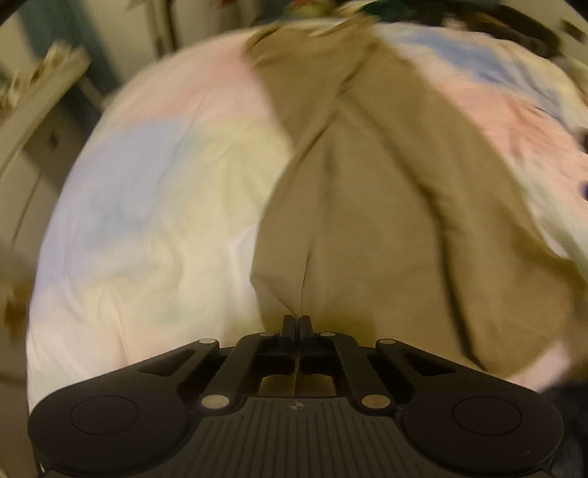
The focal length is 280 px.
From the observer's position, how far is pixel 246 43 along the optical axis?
45.0 centimetres

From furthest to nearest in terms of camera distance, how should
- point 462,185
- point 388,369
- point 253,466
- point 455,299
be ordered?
point 462,185 > point 455,299 > point 388,369 > point 253,466

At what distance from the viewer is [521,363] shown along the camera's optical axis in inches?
6.44

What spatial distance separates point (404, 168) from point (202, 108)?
1.049 ft

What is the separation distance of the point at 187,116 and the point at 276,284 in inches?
12.96

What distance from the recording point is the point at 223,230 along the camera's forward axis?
10.25 inches

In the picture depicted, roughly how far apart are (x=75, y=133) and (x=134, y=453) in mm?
2289

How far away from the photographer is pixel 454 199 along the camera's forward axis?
24.3cm

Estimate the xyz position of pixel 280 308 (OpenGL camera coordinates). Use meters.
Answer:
(-0.013, -0.040, -0.209)

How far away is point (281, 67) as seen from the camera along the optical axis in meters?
0.404

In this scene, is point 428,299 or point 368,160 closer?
point 428,299

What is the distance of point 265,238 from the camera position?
9.55 inches

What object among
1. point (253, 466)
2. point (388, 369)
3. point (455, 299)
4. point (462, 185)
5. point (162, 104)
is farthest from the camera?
point (162, 104)

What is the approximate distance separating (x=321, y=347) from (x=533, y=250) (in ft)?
0.851

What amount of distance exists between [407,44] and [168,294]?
681 mm

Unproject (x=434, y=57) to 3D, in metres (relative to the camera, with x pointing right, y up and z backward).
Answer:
(0.301, 0.436, -0.432)

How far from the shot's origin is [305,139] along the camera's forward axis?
304 mm

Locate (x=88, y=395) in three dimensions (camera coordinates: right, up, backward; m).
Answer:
(-0.056, -0.037, -0.050)

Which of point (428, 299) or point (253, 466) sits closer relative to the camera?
point (253, 466)

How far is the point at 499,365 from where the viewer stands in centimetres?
16.9

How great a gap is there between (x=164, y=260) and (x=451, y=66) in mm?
648

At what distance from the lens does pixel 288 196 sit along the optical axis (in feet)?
0.866

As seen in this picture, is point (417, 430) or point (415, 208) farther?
point (415, 208)
